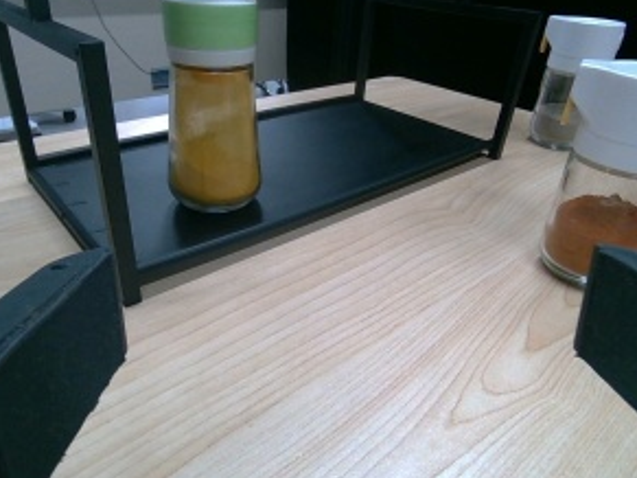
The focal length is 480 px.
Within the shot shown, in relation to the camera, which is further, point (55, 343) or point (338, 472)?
point (338, 472)

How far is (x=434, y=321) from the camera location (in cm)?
29.8

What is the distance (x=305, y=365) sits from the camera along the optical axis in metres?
0.257

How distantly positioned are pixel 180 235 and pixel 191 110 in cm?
9.0

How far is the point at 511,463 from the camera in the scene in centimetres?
21.4

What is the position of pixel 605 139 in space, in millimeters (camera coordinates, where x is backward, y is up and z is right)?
(-304, 63, 179)

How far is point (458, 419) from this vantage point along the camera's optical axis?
23.4 centimetres

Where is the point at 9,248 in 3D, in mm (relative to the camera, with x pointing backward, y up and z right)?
(-327, -7, -221)

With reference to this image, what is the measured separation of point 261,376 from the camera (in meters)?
0.249

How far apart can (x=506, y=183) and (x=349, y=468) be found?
37.8cm

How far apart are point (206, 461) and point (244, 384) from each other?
0.046 metres

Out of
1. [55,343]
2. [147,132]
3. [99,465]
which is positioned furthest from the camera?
[147,132]

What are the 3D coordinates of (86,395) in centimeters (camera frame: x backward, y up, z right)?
(-7.7, -2.6, -3.9)

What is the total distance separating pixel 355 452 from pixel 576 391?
0.421 feet

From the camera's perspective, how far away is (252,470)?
203 mm

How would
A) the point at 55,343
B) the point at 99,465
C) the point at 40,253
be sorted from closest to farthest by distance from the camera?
the point at 55,343 < the point at 99,465 < the point at 40,253

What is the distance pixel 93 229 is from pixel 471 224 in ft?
0.995

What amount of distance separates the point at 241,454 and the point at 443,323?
5.81 inches

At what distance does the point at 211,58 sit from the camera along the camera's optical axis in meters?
0.310

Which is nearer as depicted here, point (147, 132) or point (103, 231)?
point (103, 231)

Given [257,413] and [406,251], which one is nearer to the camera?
[257,413]

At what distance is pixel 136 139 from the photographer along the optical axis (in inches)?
19.56

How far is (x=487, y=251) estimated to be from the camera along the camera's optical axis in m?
0.374
